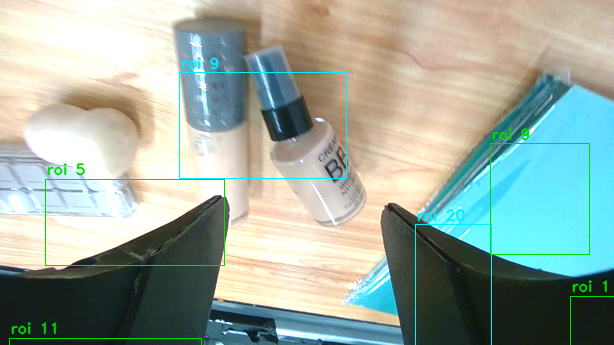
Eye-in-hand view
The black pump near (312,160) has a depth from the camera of 14.8 centimetres.
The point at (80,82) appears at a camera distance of 17.4 centimetres.
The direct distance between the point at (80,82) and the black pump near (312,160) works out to 13.8 centimetres.
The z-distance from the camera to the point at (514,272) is 6.8 centimetres.
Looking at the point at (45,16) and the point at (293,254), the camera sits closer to the point at (45,16).
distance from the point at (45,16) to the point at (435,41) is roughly 19.2 centimetres
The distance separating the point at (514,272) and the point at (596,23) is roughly 15.5 centimetres.
